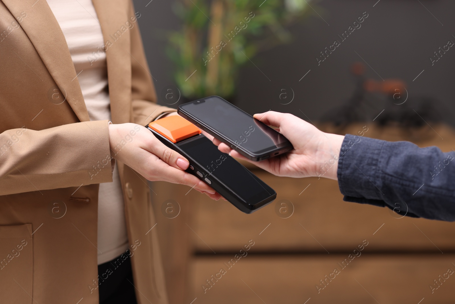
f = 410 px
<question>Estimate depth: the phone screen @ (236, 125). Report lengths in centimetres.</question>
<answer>Around 57.5 centimetres.</answer>
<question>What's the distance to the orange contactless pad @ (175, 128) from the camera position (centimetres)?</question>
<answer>I'd estimate 57.6 centimetres.</answer>
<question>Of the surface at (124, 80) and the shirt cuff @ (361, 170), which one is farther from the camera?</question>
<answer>the surface at (124, 80)</answer>
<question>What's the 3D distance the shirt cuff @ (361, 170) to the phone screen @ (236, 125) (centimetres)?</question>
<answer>approx 18.0 centimetres</answer>
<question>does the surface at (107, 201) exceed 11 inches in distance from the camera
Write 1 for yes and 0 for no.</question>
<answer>1</answer>
